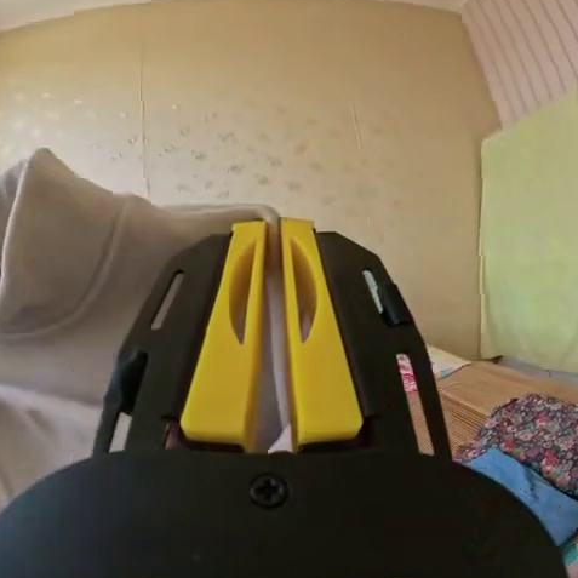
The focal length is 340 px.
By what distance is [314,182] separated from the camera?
7.609ft

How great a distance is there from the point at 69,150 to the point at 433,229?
278.3 cm

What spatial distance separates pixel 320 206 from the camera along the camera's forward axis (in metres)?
2.33

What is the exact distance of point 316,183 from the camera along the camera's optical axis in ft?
7.62

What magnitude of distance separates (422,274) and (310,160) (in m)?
1.18

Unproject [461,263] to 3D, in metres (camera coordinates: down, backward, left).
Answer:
(-0.161, -2.512, -1.355)

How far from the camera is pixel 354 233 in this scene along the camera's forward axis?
7.647 feet

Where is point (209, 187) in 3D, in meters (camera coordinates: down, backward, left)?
(-0.680, -2.202, 0.545)

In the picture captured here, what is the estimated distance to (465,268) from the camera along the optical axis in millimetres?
2520

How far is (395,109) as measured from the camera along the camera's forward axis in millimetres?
2387

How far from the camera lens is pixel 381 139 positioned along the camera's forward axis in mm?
2378

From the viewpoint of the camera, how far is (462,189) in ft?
8.17

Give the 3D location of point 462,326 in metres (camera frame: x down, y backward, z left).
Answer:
(0.332, -2.534, -1.362)

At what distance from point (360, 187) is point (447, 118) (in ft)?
3.49

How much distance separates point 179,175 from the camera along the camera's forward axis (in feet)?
7.10
